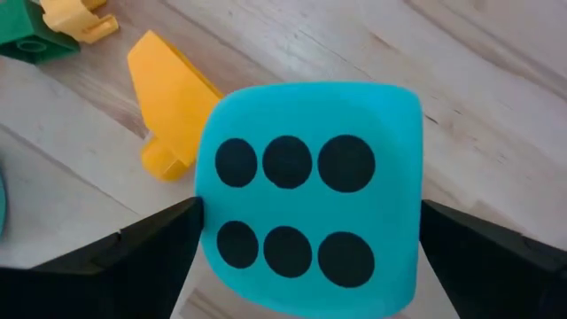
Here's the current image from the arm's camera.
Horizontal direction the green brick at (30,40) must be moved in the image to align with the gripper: right.
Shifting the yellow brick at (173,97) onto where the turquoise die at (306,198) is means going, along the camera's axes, 0.06 m right, 0.04 m down and 0.05 m back.
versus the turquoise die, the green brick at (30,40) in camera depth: farther
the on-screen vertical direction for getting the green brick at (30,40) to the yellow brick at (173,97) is down
